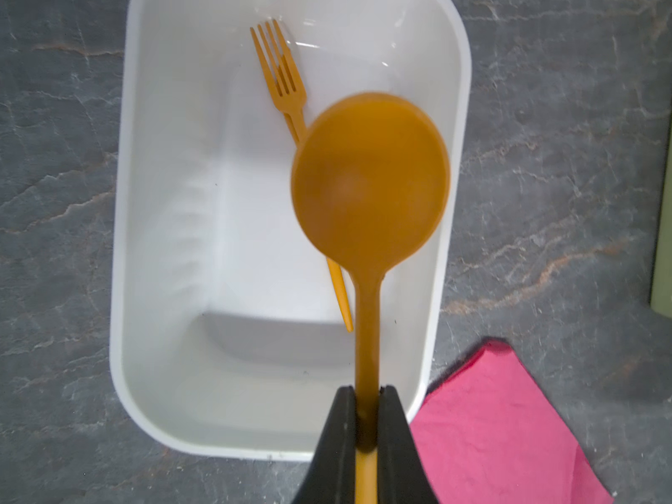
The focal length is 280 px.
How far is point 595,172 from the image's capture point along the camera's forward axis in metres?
0.204

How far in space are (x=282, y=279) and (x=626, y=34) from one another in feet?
1.045

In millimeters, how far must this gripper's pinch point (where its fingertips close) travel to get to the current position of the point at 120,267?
130

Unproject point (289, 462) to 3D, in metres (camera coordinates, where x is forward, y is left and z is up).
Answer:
(0.232, 0.035, -0.155)

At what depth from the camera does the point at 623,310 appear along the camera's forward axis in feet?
0.711

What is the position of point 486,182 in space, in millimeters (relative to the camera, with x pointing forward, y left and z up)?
(206, -117, 50)

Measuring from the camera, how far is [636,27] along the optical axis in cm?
19.2

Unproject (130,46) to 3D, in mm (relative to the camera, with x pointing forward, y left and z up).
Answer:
(136, 92, 87)

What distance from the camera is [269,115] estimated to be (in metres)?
0.200

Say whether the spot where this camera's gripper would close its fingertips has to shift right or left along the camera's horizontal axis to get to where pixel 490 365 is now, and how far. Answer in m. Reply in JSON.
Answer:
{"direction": "right", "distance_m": 0.115}

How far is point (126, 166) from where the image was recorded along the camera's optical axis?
0.466 ft

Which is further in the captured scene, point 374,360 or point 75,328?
point 75,328

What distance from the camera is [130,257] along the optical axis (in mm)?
150

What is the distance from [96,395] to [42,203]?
0.131 m

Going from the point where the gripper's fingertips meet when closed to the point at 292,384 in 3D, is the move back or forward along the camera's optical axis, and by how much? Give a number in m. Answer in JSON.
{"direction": "forward", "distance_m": 0.116}

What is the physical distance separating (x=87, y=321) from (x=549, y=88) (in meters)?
0.376

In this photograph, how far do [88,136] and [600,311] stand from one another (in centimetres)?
40.6

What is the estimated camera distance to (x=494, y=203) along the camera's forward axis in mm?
208

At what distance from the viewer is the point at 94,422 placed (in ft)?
0.749

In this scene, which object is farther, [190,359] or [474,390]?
[474,390]

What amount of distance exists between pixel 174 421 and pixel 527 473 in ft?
0.897

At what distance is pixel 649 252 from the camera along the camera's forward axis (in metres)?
0.211

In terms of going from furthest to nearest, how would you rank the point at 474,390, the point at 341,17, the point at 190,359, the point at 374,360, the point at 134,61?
the point at 474,390
the point at 190,359
the point at 341,17
the point at 134,61
the point at 374,360

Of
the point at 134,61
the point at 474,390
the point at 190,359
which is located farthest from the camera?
the point at 474,390

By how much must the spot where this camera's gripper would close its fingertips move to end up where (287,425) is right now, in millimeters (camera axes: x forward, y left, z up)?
(79, 37, -48)

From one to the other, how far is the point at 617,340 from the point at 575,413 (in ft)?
0.228
